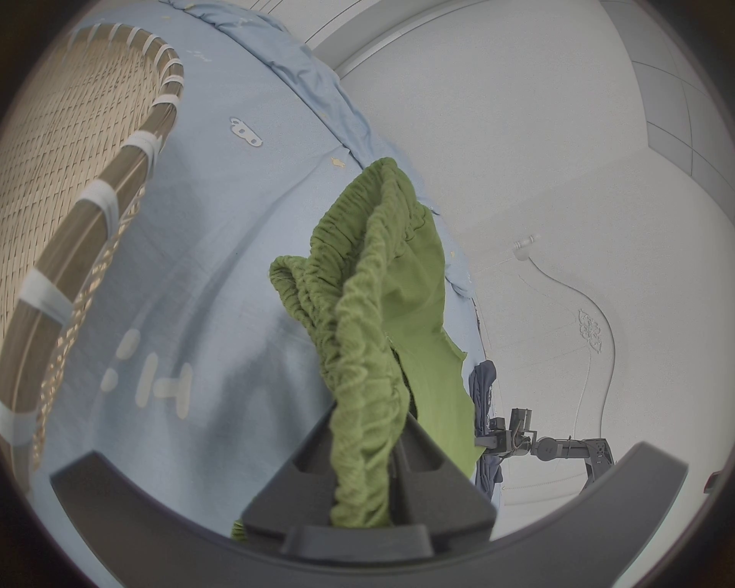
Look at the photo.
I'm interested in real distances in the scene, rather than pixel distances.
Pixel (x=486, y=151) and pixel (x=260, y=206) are 168.2 cm apart.
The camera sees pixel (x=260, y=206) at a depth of 15.6 cm.
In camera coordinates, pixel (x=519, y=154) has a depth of 107.3 cm.
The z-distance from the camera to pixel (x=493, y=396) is 78.5 cm.
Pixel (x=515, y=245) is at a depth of 113.5 cm.
